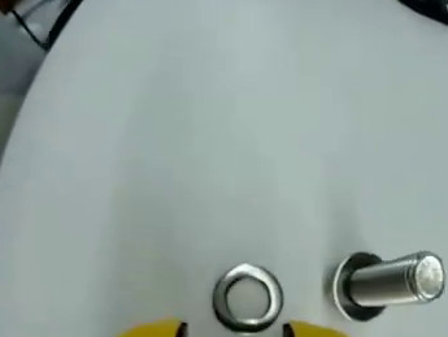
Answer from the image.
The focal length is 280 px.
For a two-finger grasp, how wide is the small washer at (243, 272)?
A: 5.2 cm
B: 7.6 cm
C: 3.5 cm
D: 11.1 cm
C
What's the z-distance of the small washer at (243, 272) from the camera?
A: 29.7 cm
B: 13.8 cm
B
